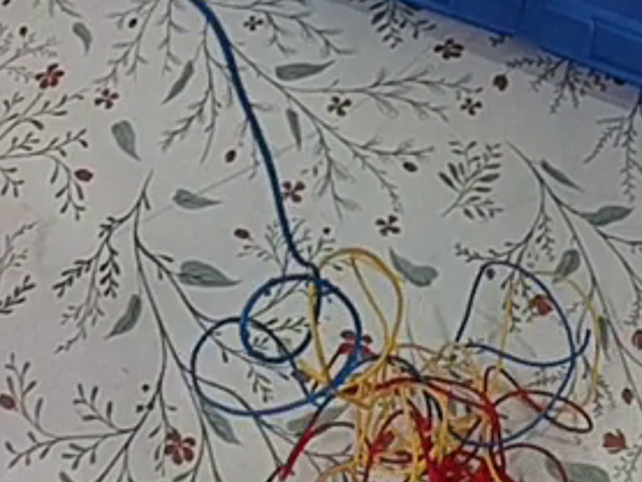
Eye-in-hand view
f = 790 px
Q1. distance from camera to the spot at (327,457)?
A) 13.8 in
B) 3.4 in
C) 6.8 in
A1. A

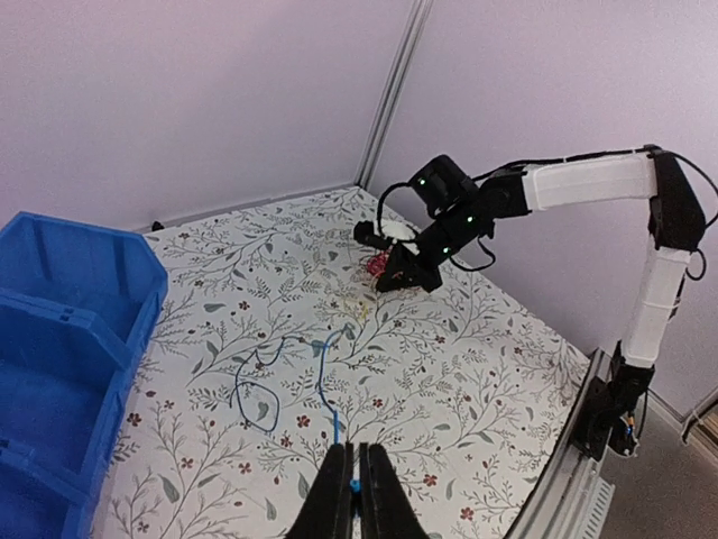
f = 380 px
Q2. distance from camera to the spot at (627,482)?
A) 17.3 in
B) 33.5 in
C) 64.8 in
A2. A

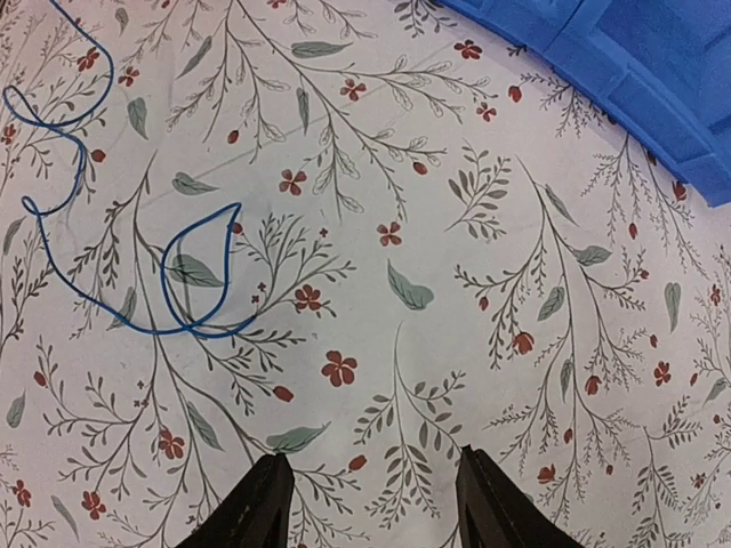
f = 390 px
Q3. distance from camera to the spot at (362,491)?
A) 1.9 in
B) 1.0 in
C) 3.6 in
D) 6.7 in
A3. D

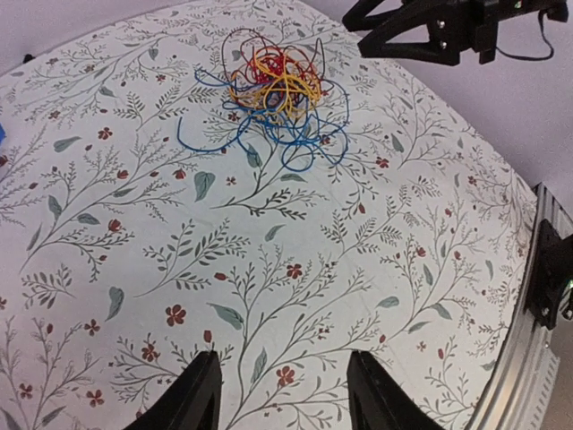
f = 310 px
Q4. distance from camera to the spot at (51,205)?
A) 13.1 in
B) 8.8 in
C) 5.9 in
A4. B

